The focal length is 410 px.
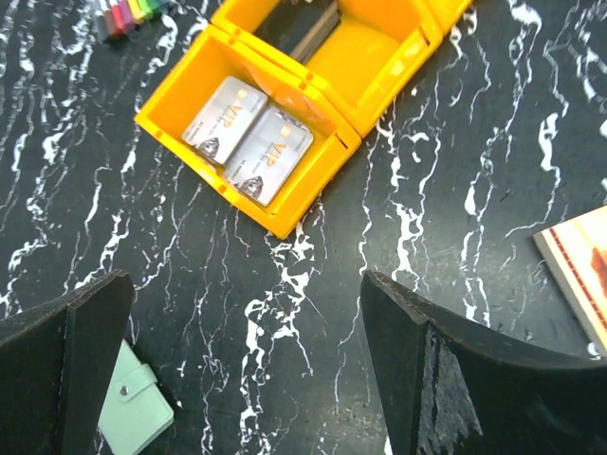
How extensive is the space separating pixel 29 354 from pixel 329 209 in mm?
346

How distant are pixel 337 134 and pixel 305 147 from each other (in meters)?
0.053

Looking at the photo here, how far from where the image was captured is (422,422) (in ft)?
0.313

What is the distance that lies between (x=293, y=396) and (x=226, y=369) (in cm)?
7.2

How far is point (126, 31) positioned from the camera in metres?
0.500

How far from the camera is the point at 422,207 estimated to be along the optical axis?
15.54 inches

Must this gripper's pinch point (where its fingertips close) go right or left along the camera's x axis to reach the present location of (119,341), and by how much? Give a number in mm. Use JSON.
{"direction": "left", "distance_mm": 38}

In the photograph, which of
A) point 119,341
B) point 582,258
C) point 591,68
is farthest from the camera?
point 591,68

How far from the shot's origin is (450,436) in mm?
83

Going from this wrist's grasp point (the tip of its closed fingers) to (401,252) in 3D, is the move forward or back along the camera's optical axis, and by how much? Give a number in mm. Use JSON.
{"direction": "forward", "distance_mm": 243}

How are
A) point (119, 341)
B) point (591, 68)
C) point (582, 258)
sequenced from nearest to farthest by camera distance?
point (119, 341) < point (582, 258) < point (591, 68)

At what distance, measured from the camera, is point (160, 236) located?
443 millimetres

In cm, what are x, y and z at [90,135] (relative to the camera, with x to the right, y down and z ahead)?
(-26.6, -11.6, 48.9)

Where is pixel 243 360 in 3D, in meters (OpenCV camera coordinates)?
(-0.060, 0.131, 0.400)

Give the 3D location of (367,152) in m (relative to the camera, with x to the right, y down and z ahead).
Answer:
(0.062, -0.074, 0.415)

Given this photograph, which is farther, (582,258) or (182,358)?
(182,358)

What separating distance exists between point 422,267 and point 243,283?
0.173 metres

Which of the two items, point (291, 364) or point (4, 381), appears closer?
point (4, 381)

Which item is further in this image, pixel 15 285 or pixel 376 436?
pixel 15 285

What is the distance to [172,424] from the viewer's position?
402mm

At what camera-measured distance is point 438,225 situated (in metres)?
0.389

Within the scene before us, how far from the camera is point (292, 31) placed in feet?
1.417

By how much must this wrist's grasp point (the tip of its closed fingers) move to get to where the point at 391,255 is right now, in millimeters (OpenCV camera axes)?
(102, 7, 244)

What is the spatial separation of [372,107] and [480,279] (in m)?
0.179

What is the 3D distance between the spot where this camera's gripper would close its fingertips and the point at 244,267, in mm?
274

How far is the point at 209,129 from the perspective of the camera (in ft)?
1.408

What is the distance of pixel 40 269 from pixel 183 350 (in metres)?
0.216
